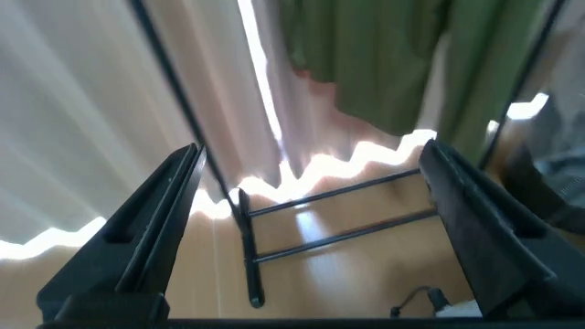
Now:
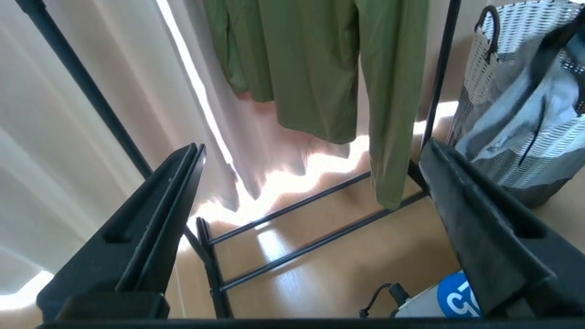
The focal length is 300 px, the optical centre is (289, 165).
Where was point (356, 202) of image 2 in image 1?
[401, 197]
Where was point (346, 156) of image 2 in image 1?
[396, 148]
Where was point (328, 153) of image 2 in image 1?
[378, 143]
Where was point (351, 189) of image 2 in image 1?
[397, 183]
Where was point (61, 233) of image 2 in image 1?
[116, 185]
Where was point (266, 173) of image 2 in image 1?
[311, 154]
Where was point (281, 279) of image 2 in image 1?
[314, 261]
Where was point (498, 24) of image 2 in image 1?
out of view
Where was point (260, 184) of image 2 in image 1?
[305, 164]
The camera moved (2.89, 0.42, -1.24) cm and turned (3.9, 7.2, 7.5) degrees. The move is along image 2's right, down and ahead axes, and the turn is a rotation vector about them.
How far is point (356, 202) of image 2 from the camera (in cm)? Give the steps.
Same point in image 1: (401, 197)
Lens distortion: small
With the camera's turn undone = (401, 197) rotated by (-3.9, -7.2, -7.5) degrees = (365, 204)
Parallax in x = 365 − 356 = 9 px, too small to triangulate
Estimated depth ≈ 98.4 cm
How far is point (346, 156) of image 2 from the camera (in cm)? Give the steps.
Same point in image 1: (396, 148)
Lens distortion: small
With the camera's turn undone = (396, 148) rotated by (-3.9, -7.2, -7.5) degrees = (353, 158)
Parallax in x = 353 − 346 = 7 px, too small to triangulate
Estimated depth ≈ 108.7 cm
